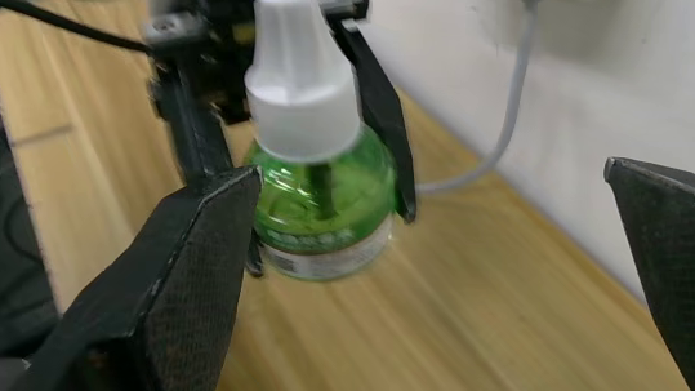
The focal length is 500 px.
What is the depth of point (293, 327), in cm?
30.3
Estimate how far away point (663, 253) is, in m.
0.082
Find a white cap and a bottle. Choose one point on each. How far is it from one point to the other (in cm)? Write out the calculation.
White cap: at (299, 81), depth ≈ 11.9 cm
Bottle: at (325, 207), depth ≈ 13.5 cm
Offset in the image plane ≈ 3.2 cm
Depth offset = 13.5 - 11.9 = 1.6 cm
Total distance = sqrt(offset in the image plane^2 + depth offset^2) = sqrt(3.2^2 + 1.6^2) = 3.6 cm
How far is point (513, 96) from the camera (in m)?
0.341
